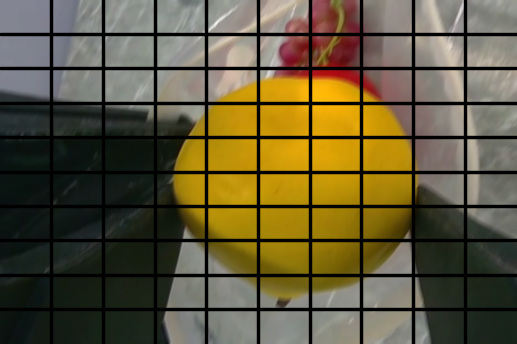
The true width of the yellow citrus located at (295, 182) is 7 cm.
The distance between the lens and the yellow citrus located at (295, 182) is 12 cm.
